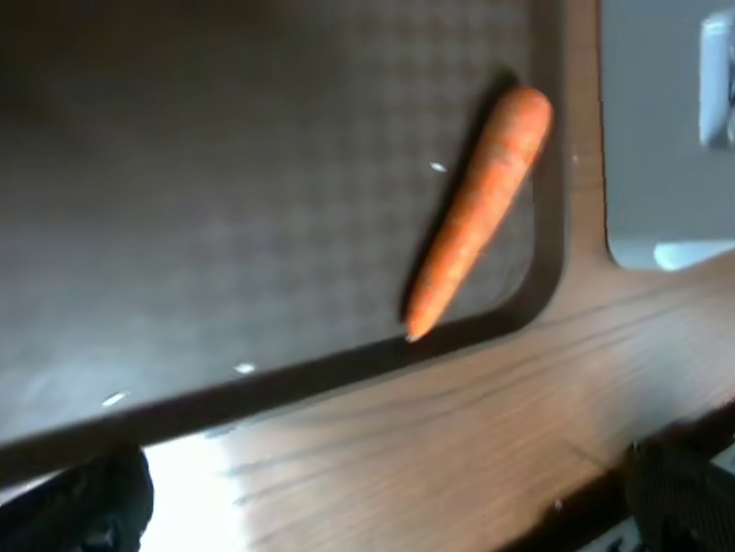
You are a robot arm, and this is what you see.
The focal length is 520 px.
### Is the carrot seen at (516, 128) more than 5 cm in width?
nope

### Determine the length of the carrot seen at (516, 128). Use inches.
approx. 5.2 in

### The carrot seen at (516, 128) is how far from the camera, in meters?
approx. 0.234 m

